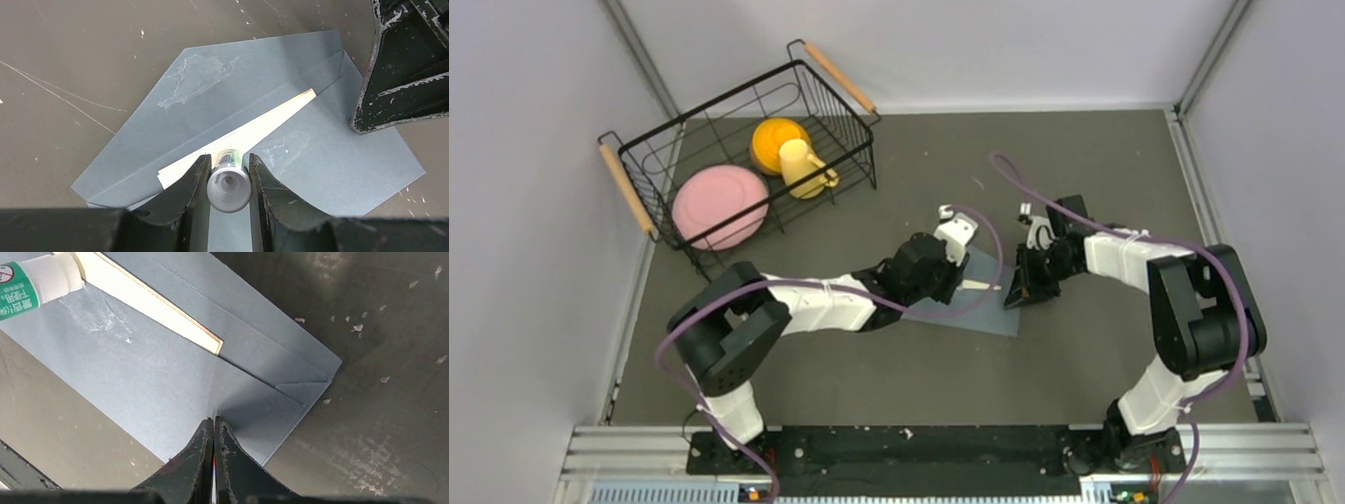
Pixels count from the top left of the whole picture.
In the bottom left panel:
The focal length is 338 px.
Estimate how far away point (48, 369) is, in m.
0.217
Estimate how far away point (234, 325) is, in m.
0.118
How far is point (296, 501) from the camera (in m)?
0.033
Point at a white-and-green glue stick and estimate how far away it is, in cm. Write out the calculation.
Location: (9, 288)
Edges: (6, 263), (19, 313)
Apparent size = √((19 - 6)² + (313 - 263)²) = 52 px
True size ≈ 1.9 cm
Depth = focal length × true size / apparent size = 338 × 1.9 / 52 = 12.3 cm
